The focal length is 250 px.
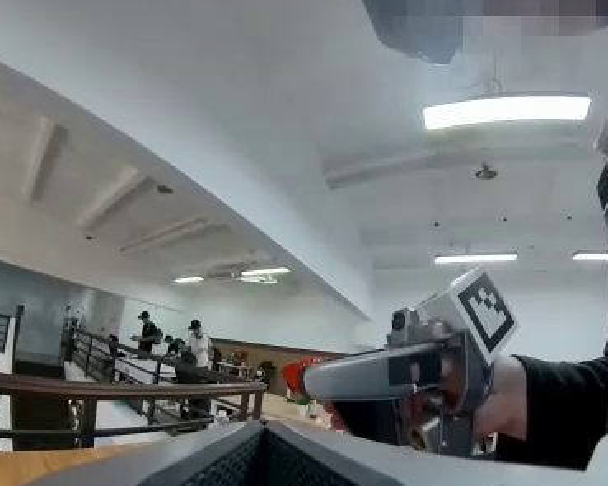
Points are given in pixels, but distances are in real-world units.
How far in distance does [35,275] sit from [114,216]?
2.18 meters

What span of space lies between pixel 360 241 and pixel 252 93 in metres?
2.38

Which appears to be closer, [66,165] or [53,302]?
[66,165]

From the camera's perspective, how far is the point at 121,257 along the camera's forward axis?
477.7 cm

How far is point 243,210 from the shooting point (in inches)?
54.26

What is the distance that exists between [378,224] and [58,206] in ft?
17.93

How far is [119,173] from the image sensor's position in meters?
2.95

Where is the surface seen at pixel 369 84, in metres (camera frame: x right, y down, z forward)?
(0.489, -1.150, 1.748)

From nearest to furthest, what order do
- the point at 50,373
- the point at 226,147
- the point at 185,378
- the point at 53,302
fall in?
the point at 226,147 → the point at 185,378 → the point at 50,373 → the point at 53,302

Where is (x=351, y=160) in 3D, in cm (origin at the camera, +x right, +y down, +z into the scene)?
(46.2, -79.7, 245.4)

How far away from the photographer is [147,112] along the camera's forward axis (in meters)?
0.93

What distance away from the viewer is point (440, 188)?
2577mm

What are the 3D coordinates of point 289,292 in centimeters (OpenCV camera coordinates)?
(-28.4, 96.8, 486.2)

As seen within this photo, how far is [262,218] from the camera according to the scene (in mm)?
1538

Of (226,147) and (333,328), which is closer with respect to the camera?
(226,147)

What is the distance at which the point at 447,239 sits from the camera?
337.7 cm

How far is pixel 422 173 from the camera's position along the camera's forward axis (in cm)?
244.0

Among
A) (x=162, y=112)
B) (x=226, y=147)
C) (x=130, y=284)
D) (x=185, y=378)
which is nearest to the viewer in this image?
(x=162, y=112)

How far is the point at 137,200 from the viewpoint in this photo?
3.36 metres

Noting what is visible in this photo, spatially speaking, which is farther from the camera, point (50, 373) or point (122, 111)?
point (50, 373)

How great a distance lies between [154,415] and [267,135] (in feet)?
8.86

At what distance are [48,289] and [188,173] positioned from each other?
17.231 feet

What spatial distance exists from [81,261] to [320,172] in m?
4.97
